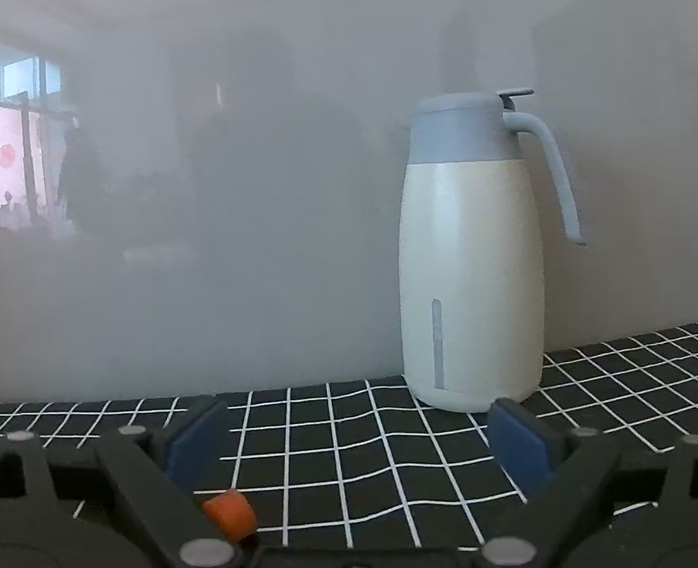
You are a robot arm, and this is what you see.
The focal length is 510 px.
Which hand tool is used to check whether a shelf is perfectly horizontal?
A spirit level

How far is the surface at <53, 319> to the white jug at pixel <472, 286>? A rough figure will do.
44 centimeters

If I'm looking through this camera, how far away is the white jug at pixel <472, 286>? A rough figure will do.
39 centimeters

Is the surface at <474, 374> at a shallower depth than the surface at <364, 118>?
yes

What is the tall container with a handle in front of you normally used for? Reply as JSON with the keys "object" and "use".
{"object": "jug", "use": "holding and pouring drinks"}

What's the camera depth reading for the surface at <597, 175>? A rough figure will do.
52 centimeters

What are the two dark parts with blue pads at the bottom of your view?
They are the fingers of my gripper.

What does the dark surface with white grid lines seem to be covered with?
Fabric, like a tablecloth

